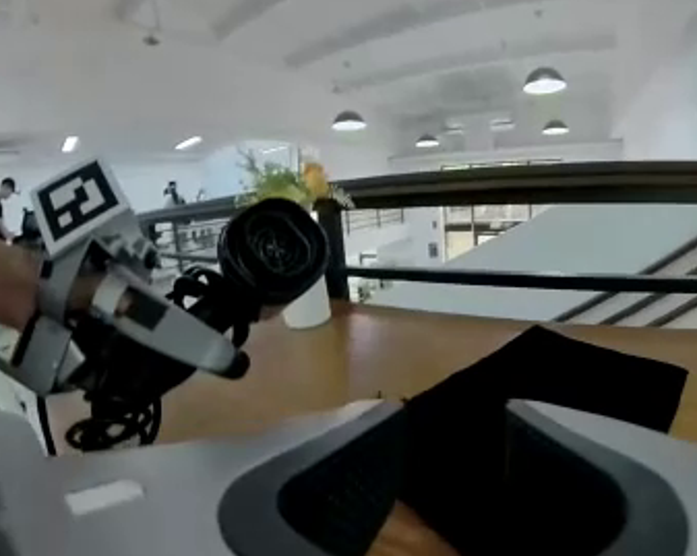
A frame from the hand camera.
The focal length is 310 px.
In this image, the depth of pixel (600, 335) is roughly 38.3 centimetres.
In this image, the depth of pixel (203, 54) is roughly 339.6 centimetres.
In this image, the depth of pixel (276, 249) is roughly 21.9 centimetres.
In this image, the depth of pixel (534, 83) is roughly 268.5 centimetres.
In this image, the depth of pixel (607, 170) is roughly 39.4 centimetres.
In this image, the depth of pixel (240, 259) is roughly 21.7 centimetres.
